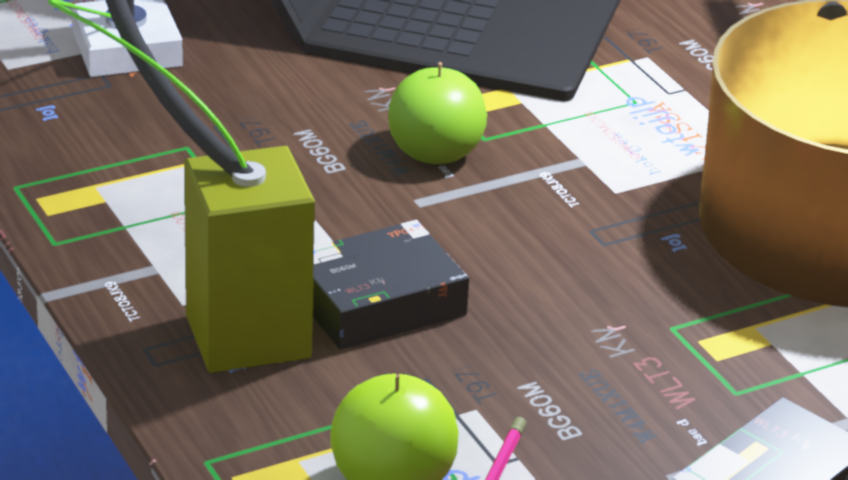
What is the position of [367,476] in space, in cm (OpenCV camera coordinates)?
(-3.1, 13.0, 139.7)

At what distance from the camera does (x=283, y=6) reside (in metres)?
1.820

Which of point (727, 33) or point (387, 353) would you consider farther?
point (727, 33)

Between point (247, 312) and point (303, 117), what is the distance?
296 millimetres

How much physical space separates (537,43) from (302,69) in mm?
172

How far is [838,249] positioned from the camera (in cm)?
158.0

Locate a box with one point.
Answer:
[385,284]

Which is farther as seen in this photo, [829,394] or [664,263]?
[664,263]

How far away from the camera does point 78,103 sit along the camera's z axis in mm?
1768

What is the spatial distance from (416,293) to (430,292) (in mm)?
10

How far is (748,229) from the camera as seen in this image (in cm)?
161.1

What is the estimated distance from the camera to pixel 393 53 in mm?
1821

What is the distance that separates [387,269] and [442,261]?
0.036 metres

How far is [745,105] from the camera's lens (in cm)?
171.3

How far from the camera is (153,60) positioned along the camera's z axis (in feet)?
4.876

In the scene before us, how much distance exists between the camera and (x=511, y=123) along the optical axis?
5.810 feet

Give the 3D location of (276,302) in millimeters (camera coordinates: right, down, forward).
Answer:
(-87, 37, 1502)
